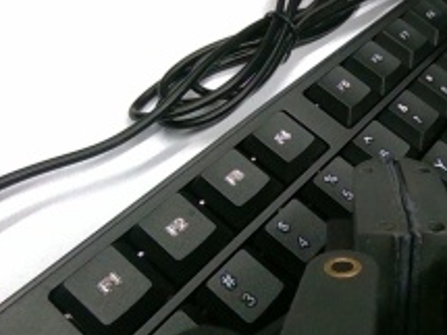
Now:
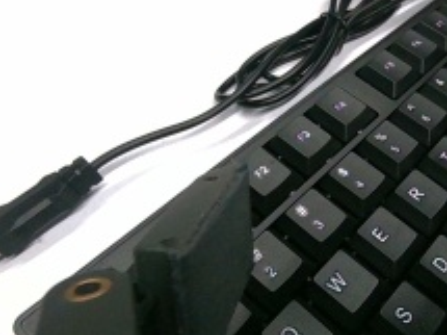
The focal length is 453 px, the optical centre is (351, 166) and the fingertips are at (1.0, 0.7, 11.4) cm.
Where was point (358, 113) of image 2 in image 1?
[304, 146]
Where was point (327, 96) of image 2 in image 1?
[267, 124]
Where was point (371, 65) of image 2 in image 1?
[321, 84]
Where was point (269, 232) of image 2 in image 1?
[182, 310]
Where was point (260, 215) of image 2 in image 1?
[174, 285]
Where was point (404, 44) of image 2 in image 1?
[362, 59]
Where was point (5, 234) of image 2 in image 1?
out of view
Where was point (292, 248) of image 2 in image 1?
[210, 333]
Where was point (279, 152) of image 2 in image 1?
[204, 197]
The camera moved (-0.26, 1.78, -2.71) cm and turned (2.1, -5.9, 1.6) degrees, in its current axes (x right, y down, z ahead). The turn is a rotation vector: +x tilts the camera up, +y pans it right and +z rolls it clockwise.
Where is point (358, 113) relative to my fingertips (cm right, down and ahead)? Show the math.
In image 1: (304, 146)
Lens distortion: small
Corrected for the turn = (304, 146) rotated by (-2.1, 5.9, -1.6) degrees = (351, 163)
Disparity in y = 163 - 113 = 50 px
Pixels from centre = 163 - 166 = -3 px
Depth = (focal length * move down - pixels from centre * move ahead) / disparity = (453 * 1.78 - (-3) * (-2.71)) / 50 = (806.34 - 8.13) / 50 = 798.21 / 50 = 16.0 cm
Right of the camera = (x - centre x) * depth / focal length = (358 - 351) * 16.0 / 453 = 0.2 cm
Down from the camera = (y - centre y) * depth / focal length = (113 - 166) * 16.0 / 453 = -1.9 cm
Offset = (right, down, depth) - fingertips = (0.2, -1.9, 16.0) - (1.0, 0.7, 11.4) = (-0.8, -2.6, 4.6) cm
Would the fingertips close on that exact spot? no
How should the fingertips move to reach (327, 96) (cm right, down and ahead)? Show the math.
In image 1: (267, 124)
Lens distortion: small
Corrected for the turn = (267, 124) rotated by (-2.1, 5.9, -1.6) degrees = (314, 143)
Disparity in y = 143 - 96 = 47 px
Pixels from centre = 143 - 166 = -23 px
Depth = (focal length * move down - pixels from centre * move ahead) / disparity = (453 * 1.78 - (-23) * (-2.71)) / 47 = (806.34 - 62.33) / 47 = 744.01 / 47 = 15.8 cm
Right of the camera = (x - centre x) * depth / focal length = (327 - 351) * 15.8 / 453 = -0.8 cm
Down from the camera = (y - centre y) * depth / focal length = (96 - 166) * 15.8 / 453 = -2.4 cm
Offset = (right, down, depth) - fingertips = (-0.8, -2.4, 15.8) - (1.0, 0.7, 11.4) = (-1.8, -3.1, 4.4) cm
Would the fingertips close on that exact spot? no
